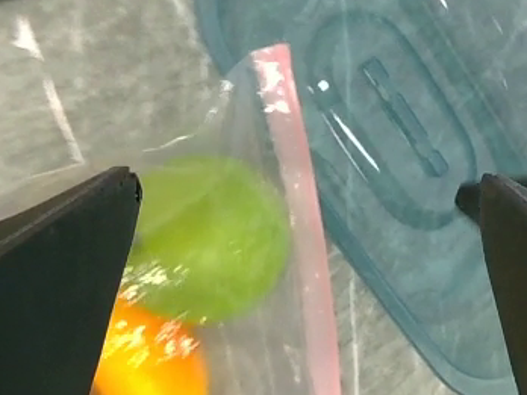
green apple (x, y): (205, 232)
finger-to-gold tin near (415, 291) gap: gold tin not visible
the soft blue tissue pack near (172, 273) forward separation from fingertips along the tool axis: not in view
